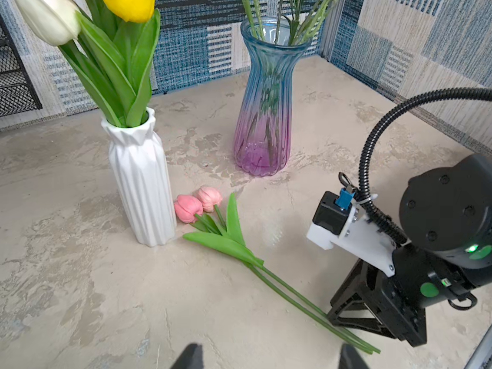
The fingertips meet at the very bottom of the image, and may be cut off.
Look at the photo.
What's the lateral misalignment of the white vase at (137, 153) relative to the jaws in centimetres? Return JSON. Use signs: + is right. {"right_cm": -14.1}
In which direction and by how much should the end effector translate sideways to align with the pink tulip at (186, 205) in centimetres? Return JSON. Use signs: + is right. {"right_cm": -12.4}
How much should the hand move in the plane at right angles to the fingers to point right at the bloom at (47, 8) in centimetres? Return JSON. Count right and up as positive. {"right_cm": -14.2, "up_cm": 10.3}
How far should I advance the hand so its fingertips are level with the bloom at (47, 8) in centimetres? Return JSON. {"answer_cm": 15.1}
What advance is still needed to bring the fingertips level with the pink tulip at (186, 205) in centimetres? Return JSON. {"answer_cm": 30.4}
